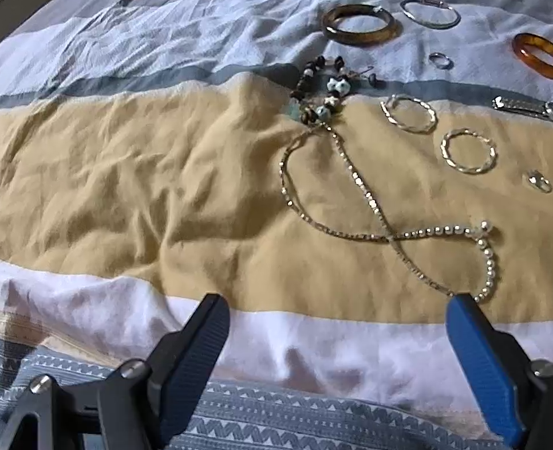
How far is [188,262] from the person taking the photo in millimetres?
205

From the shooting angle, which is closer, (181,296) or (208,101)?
(181,296)

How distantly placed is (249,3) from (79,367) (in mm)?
387

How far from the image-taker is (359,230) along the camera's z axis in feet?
0.619

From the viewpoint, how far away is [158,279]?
8.10 inches

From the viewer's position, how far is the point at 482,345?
7.7cm

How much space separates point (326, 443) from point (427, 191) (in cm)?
14.9

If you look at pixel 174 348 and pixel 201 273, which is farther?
pixel 201 273

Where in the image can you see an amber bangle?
(544, 57)

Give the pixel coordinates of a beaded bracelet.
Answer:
[324,93]

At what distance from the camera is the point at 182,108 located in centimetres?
26.5

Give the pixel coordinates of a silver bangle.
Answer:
(430, 14)

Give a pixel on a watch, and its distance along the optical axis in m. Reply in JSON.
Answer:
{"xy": [533, 108], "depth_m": 0.222}

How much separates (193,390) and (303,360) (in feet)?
0.295

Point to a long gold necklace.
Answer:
[372,213]

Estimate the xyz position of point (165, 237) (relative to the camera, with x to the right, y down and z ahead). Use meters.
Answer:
(-0.071, 0.008, 0.216)

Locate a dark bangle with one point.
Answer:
[359, 25]

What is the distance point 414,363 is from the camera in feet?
0.492

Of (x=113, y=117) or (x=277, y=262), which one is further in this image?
(x=113, y=117)

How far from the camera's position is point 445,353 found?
0.149 metres

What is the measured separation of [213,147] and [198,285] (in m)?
0.092

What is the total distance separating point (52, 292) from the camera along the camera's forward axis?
189mm

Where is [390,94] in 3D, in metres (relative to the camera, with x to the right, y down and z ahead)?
(0.086, -0.101, 0.248)
